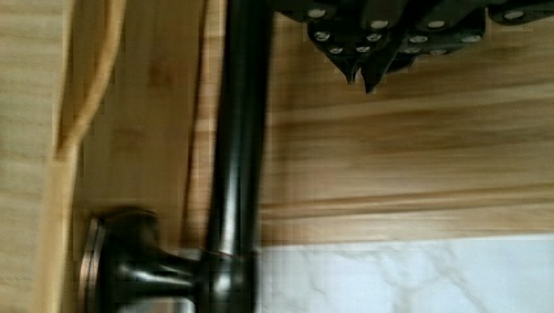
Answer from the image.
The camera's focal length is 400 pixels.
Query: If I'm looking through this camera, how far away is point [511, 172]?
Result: The depth is 8.4 inches.
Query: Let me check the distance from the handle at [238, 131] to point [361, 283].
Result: That's roughly 5.1 inches.
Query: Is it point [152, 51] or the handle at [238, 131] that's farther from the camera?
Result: Farther: point [152, 51]
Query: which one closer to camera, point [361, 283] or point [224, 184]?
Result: Looks like point [224, 184].
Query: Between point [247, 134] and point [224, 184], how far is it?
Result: Close to 0.9 inches.
